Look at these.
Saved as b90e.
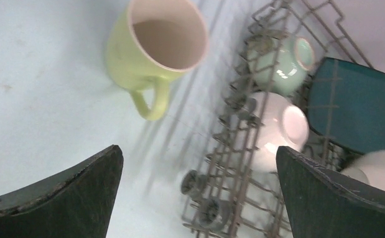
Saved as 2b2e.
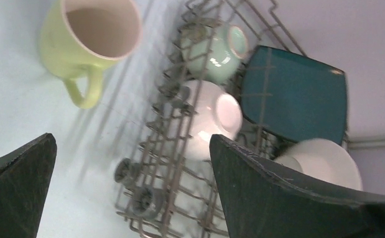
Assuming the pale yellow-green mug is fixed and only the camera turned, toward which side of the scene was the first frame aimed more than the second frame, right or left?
left
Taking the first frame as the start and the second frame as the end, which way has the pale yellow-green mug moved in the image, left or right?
left
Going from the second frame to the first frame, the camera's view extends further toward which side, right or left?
left
